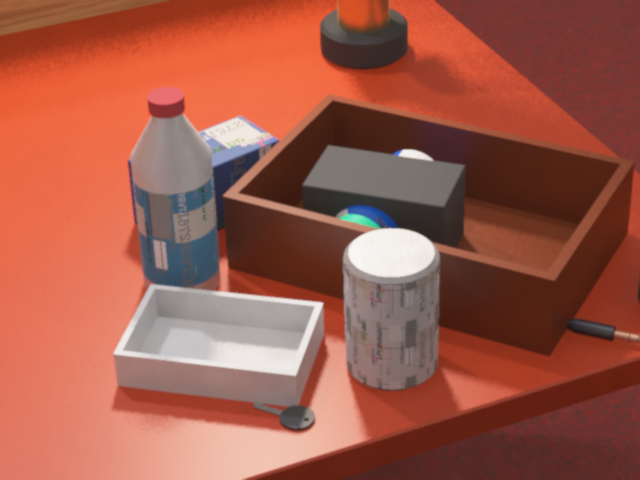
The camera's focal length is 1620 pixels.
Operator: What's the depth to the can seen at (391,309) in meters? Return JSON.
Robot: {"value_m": 1.23}
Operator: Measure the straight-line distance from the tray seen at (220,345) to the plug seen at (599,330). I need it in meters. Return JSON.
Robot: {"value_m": 0.31}
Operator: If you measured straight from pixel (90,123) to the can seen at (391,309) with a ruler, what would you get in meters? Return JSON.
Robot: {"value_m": 0.54}
